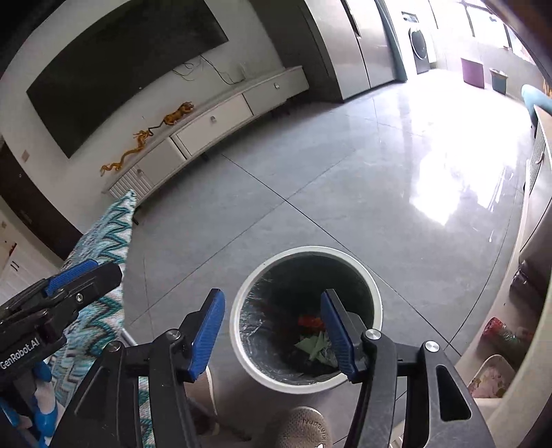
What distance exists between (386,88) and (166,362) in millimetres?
2187

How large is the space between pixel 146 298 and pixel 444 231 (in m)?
1.257

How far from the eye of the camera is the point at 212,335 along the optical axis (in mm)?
93

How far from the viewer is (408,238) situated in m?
0.570

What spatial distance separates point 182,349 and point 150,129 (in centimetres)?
171.5

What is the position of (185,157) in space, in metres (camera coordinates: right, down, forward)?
(-0.619, -0.589, 1.346)

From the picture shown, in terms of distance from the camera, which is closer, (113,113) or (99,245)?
(99,245)

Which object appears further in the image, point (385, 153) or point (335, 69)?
point (335, 69)

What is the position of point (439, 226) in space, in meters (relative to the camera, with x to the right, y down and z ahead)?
(0.550, -0.043, 0.540)

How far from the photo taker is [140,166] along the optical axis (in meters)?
1.200

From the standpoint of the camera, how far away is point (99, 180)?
1235mm

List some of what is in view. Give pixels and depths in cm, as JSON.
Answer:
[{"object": "round white-rimmed waste bin", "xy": [305, 382], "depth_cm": 24.7}]

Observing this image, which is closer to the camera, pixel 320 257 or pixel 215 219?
pixel 320 257

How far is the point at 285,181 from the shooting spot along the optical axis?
97.4cm

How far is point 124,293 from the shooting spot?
3.192 feet

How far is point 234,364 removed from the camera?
543 mm

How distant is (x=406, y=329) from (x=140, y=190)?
1654 mm

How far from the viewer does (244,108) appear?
1335 mm
